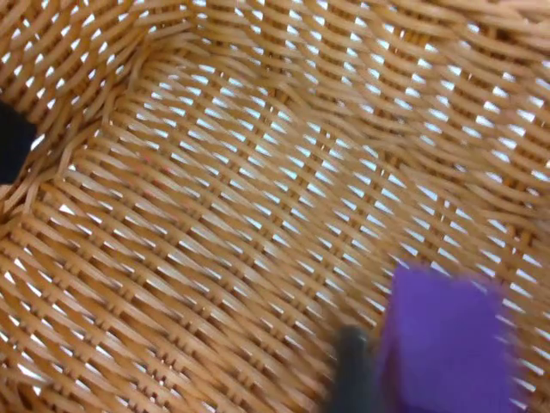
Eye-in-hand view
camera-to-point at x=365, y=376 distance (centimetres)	8.9
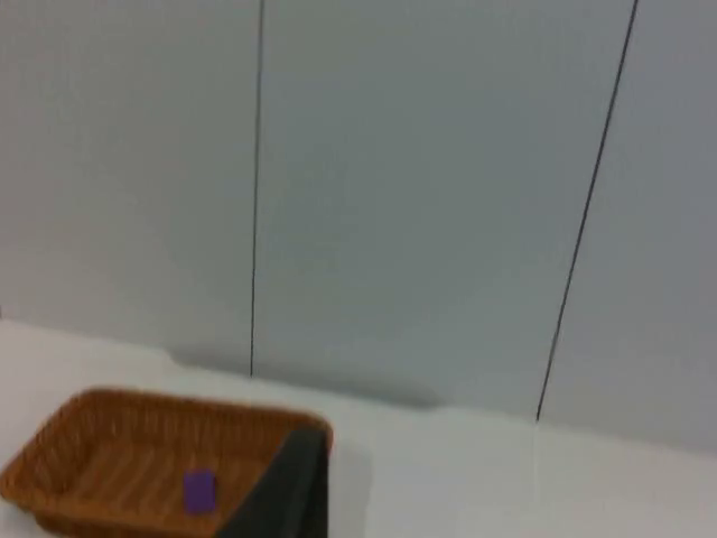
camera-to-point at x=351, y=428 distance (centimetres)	86.2
